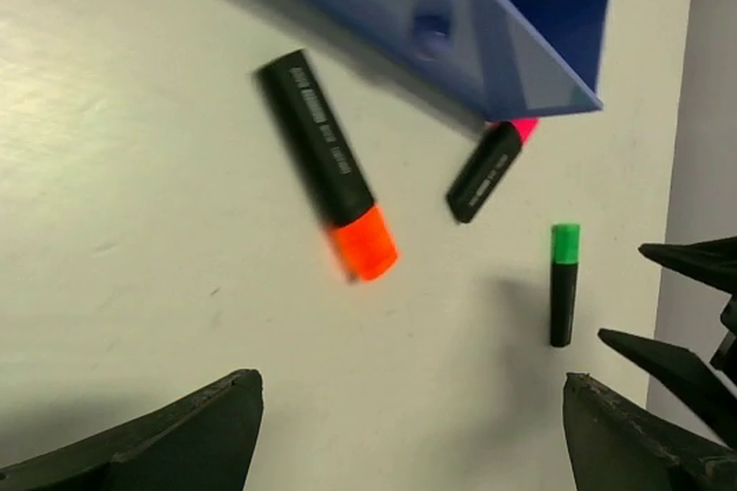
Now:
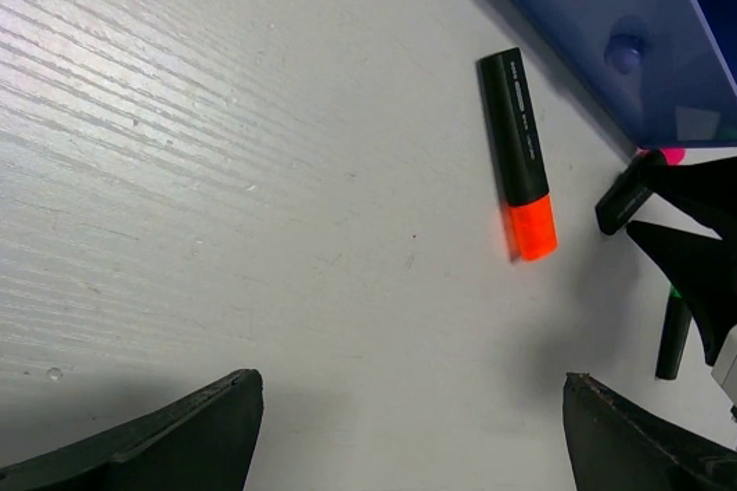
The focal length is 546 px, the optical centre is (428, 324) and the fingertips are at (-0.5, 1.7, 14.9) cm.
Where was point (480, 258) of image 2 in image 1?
[311, 289]
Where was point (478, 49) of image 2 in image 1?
[253, 58]
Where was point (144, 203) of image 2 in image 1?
out of view
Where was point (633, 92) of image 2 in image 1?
[469, 65]
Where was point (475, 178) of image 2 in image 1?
[284, 204]
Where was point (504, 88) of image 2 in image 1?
[293, 99]
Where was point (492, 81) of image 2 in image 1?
[278, 92]
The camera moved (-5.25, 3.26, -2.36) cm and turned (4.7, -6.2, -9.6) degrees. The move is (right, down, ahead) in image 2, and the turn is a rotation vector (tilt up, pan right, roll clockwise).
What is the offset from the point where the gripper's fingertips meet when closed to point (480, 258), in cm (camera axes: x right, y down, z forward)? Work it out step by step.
Match in image 1: (311, 289)
Lens distortion: small
With the camera's turn undone = (311, 289) rotated by (-4.7, 6.2, 9.6) degrees = (375, 320)
Parallax in x = 375 − 480 = -105 px
Pixels from centre = 375 − 428 = -53 px
Depth = (focal length × move right − pixels from centre × move ahead) / parallax = (546 × (-5.25) − (-53) × (-2.36)) / (-105) = (-2866.5 − 125.08) / (-105) = -2991.58 / (-105) = 28.5 cm
Right of the camera = (x − centre x) × depth / focal length = (480 − 428) × 28.5 / 546 = 2.7 cm
Down from the camera = (y − centre y) × depth / focal length = (258 − 324) × 28.5 / 546 = -3.4 cm
From the fingertips = (right, down, depth) − fingertips = (2.7, -3.4, 28.5) − (-0.5, 1.7, 14.9) = (3.2, -5.1, 13.6) cm
Is that point where the fingertips would close? no
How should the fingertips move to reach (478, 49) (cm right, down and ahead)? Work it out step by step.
Match in image 1: (253, 58)
Lens distortion: small
With the camera's turn undone = (253, 58) rotated by (-4.7, 6.2, 9.6) degrees = (361, 98)
Parallax in x = 361 − 478 = -117 px
Pixels from centre = 361 − 428 = -67 px
Depth = (focal length × move right − pixels from centre × move ahead) / parallax = (546 × (-5.25) − (-67) × (-2.36)) / (-117) = (-2866.5 − 158.12) / (-117) = -3024.62 / (-117) = 25.9 cm
Right of the camera ≈ 2.4 cm
Down from the camera ≈ -13.2 cm
From the fingertips = (right, down, depth) − fingertips = (2.4, -13.2, 25.9) − (-0.5, 1.7, 14.9) = (2.9, -14.9, 11.0) cm
Is that point where the fingertips would close? no
